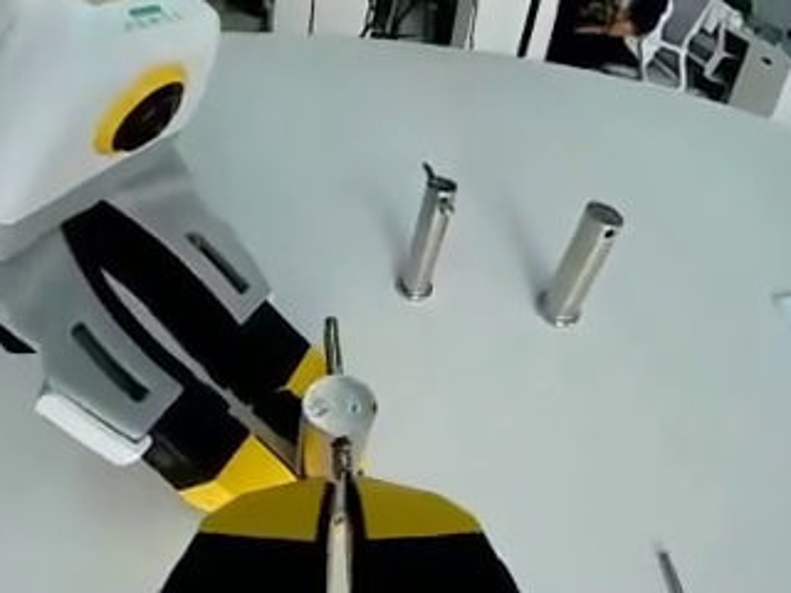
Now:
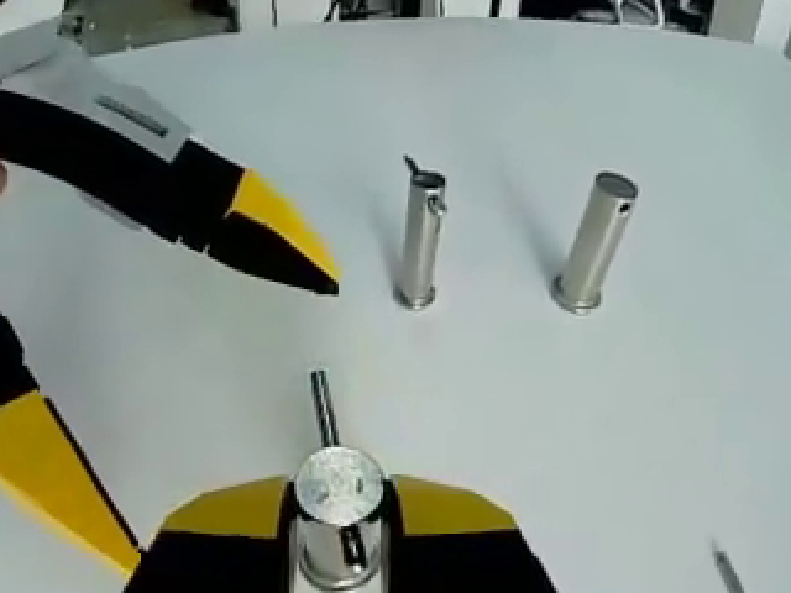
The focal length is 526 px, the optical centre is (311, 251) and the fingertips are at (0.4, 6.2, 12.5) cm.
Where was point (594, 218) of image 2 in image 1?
[581, 241]
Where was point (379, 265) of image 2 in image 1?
[386, 257]
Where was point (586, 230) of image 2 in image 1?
[573, 252]
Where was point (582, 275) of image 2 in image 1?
[565, 292]
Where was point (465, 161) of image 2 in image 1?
[476, 181]
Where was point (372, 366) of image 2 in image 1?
[370, 343]
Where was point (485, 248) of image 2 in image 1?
[481, 257]
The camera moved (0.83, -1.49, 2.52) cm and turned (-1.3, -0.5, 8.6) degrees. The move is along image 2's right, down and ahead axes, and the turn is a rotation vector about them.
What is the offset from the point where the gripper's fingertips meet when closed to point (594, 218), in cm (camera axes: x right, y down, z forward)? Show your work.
Same point in image 1: (581, 241)
Lens distortion: too large to triangulate
Estimated depth ≈ 19.2 cm
Right of the camera ≈ 11.5 cm
Down from the camera ≈ -1.3 cm
From the fingertips = (right, down, depth) - fingertips = (11.5, -1.3, 19.2) - (0.4, 6.2, 12.5) = (11.1, -7.5, 6.7) cm
Between the fingers? no
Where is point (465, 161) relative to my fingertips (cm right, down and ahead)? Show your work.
Same point in image 1: (476, 181)
Lens distortion: too large to triangulate
Estimated depth ≈ 31.7 cm
Right of the camera ≈ 9.7 cm
Down from the camera ≈ -5.6 cm
From the fingertips = (right, down, depth) - fingertips = (9.7, -5.6, 31.7) - (0.4, 6.2, 12.5) = (9.3, -11.8, 19.2) cm
Between the fingers? no
